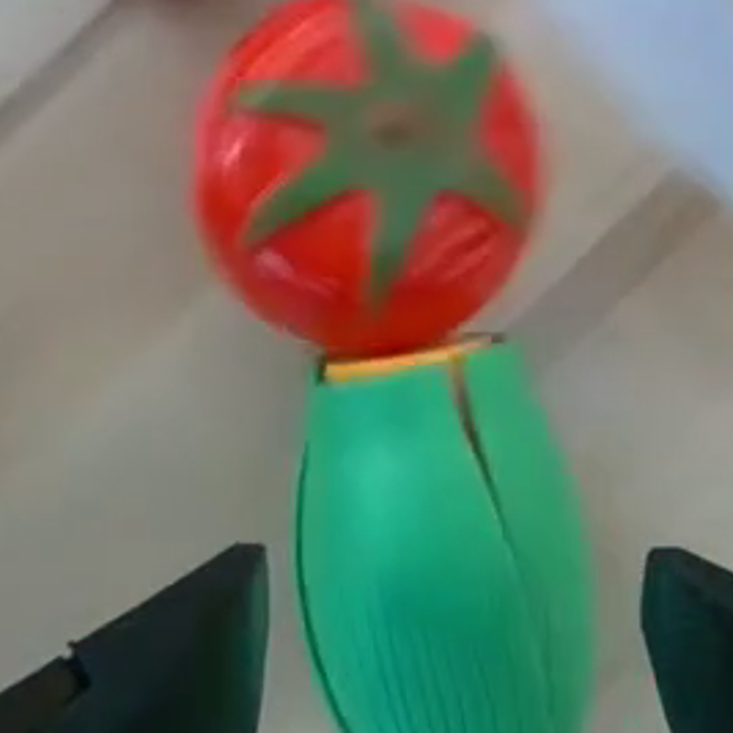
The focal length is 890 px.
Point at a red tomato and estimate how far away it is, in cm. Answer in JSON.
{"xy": [369, 168], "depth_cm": 11.9}
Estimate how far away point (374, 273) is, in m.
0.122
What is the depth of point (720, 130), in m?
0.167
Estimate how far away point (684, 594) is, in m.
0.093
